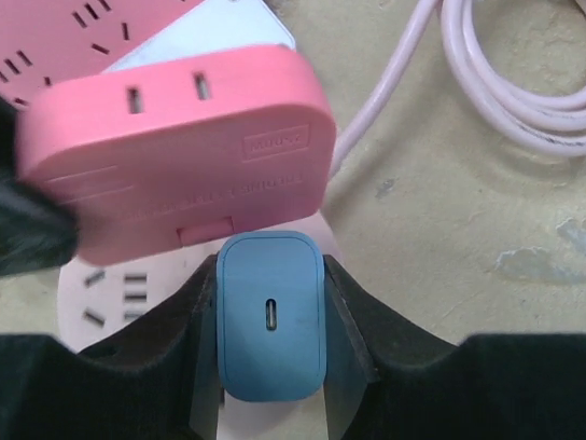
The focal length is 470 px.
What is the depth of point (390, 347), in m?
0.07
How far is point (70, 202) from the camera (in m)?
0.09
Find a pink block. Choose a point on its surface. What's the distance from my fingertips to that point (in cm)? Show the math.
Where the fingertips would meet: at (272, 271), depth ≈ 14.8 cm
Pink block: at (180, 148), depth ≈ 8.7 cm
Ahead = object depth − fingertip depth = 8.7 − 14.8 = -6.1 cm
Right of the fingertips ≈ -1.6 cm
Down from the fingertips ≈ -3.3 cm
Straight-line distance = √(ahead² + right² + down²) = √((-6.1)² + (-1.6)² + (-3.3)²) = 7.1 cm
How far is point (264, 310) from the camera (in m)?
0.12
